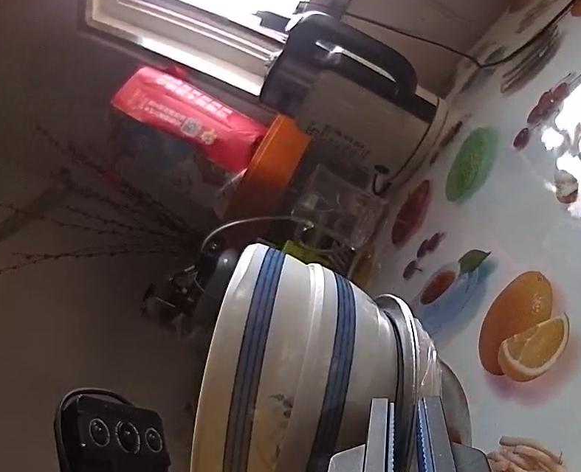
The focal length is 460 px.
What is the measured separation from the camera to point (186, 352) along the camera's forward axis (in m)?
1.273

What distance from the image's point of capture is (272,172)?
0.785m

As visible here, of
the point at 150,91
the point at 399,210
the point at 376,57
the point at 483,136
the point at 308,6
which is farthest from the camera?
the point at 150,91

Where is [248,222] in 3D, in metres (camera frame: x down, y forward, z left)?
(-0.024, 0.794, 0.074)

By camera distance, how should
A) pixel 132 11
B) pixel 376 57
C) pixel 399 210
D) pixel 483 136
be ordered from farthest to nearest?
pixel 132 11 → pixel 399 210 → pixel 376 57 → pixel 483 136

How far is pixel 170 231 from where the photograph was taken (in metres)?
1.143

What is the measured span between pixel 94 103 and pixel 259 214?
1.827 ft

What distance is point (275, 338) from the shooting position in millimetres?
120

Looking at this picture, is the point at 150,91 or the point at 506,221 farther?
the point at 150,91

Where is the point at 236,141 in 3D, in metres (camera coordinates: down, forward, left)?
(-0.176, 0.841, 0.105)

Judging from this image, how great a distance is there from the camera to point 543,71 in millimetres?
343

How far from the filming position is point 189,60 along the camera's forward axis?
35.23 inches

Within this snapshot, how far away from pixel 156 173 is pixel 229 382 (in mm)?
844

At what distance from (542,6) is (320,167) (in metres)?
0.354

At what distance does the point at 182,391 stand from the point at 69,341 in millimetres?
370

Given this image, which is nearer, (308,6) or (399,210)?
(399,210)

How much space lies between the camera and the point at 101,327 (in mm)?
1234

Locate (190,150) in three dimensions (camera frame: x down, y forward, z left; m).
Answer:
(-0.162, 0.831, 0.190)

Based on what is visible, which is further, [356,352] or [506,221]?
[506,221]

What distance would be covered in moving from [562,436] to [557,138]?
210 millimetres

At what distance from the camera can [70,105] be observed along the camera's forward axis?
1034mm

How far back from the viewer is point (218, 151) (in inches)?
32.64

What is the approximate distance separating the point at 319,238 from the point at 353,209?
6.04 inches
